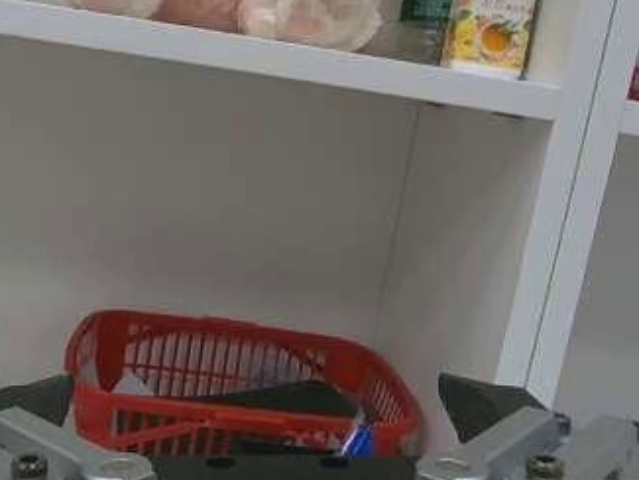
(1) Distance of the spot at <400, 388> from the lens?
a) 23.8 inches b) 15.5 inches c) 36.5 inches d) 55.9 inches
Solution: a)
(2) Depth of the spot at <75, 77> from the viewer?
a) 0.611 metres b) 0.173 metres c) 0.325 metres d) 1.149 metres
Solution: a)
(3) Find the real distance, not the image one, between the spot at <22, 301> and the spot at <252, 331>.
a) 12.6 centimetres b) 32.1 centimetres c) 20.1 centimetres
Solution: c)
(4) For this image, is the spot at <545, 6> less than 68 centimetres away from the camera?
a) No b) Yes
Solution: b)
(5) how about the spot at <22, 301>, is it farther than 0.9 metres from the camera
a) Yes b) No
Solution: b)
